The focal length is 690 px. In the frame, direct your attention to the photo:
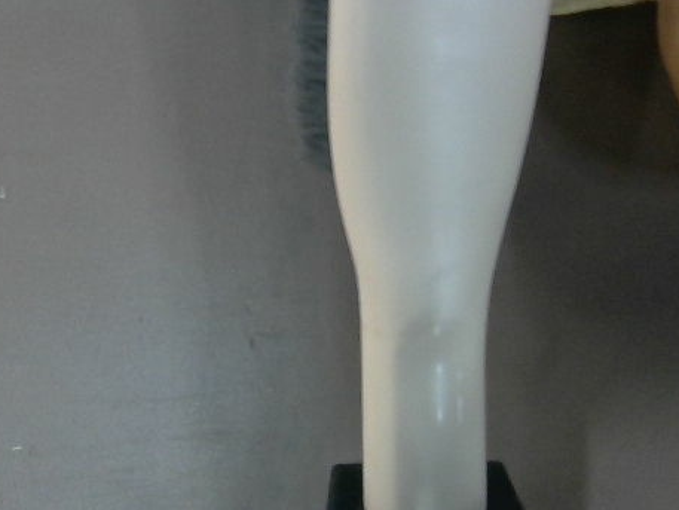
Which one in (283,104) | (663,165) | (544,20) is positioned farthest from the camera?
(283,104)

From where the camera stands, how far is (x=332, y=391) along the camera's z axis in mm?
186

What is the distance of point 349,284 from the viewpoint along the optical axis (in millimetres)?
185

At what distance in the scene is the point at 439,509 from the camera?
4.88 inches

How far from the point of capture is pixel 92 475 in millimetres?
202

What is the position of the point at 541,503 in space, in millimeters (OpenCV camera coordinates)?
(52, 64, 175)

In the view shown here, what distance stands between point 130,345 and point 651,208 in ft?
0.48

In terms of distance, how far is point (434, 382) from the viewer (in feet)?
0.40

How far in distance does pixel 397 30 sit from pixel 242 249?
10.0 centimetres

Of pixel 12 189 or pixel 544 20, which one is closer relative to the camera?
pixel 544 20

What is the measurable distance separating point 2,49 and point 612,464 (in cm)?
20.6

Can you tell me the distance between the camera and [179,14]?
0.638 feet

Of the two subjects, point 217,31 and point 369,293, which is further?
point 217,31

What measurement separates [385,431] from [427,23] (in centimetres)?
7.1

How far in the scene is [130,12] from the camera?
7.78 inches

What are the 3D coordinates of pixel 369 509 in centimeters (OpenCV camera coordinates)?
(0.6, 4.8, 13.1)

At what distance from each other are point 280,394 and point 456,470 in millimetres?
76

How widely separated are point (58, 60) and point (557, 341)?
0.525ft

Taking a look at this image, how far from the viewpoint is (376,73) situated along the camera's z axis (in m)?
0.11

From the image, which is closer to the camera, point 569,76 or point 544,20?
point 544,20

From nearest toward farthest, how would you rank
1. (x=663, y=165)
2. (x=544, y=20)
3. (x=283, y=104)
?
(x=544, y=20) < (x=663, y=165) < (x=283, y=104)

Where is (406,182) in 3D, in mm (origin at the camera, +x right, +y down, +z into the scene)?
(11, -12, 113)

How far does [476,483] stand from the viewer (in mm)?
126
